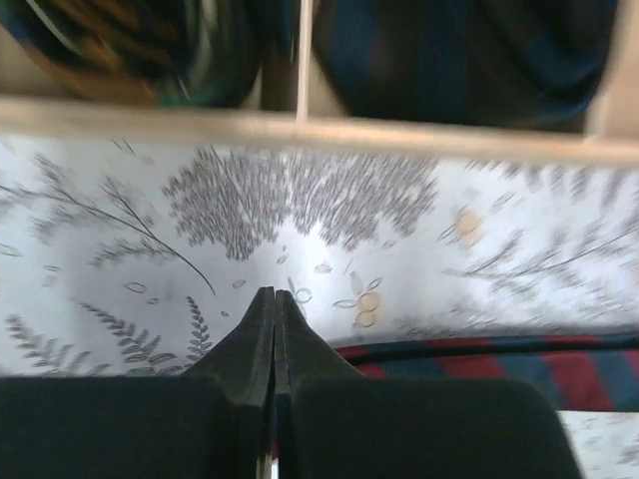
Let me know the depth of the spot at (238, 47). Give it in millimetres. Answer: 118 mm.
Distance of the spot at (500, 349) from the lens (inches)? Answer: About 8.4 in from the camera.
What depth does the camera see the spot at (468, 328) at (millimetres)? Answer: Depth: 218 mm.
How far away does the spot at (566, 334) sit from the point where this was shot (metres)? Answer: 0.232 m or so.
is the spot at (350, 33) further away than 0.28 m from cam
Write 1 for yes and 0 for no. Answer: 0
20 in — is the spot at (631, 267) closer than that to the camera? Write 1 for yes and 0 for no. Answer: 1
